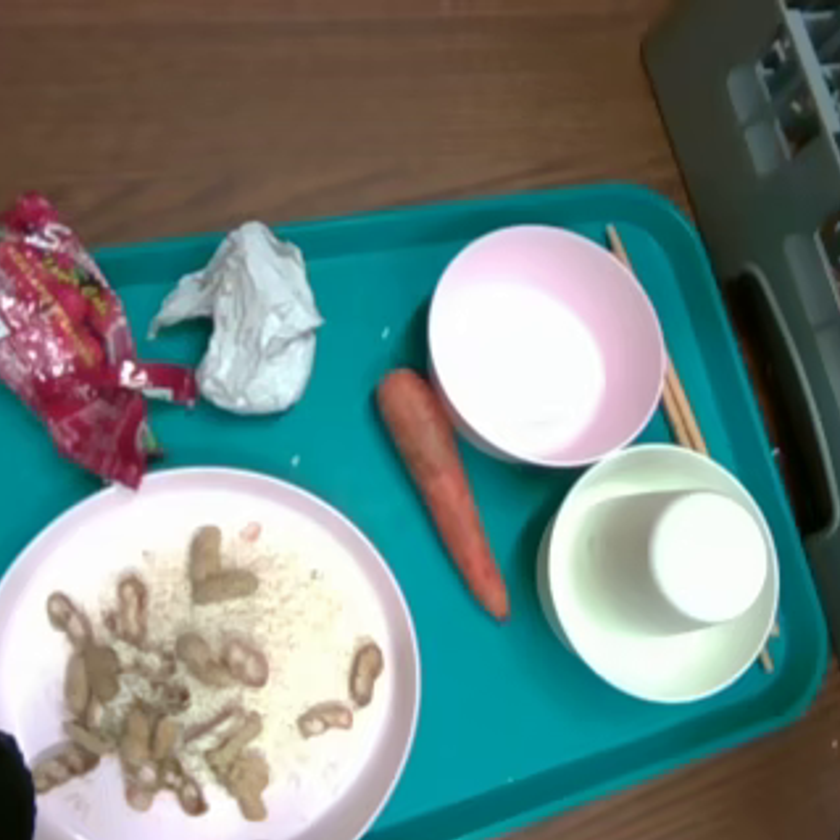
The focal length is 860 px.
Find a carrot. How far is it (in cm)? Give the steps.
Position in the image: (412, 409)
Edge pixels: (392, 371), (508, 608)
Apparent size = √((508 − 392)² + (608 − 371)²) = 264 px
True size ≈ 12.5 cm
Depth = focal length × true size ÷ apparent size = 860 × 12.5 ÷ 264 = 40.7 cm
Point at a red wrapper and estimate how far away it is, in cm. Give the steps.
Position in the image: (25, 290)
Edge pixels: (13, 388), (118, 300)
Apparent size = √((118 − 13)² + (388 − 300)²) = 137 px
True size ≈ 5.8 cm
Depth = focal length × true size ÷ apparent size = 860 × 5.8 ÷ 137 = 36.4 cm
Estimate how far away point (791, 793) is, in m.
0.448
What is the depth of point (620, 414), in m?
0.425
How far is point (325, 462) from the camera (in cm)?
41.3
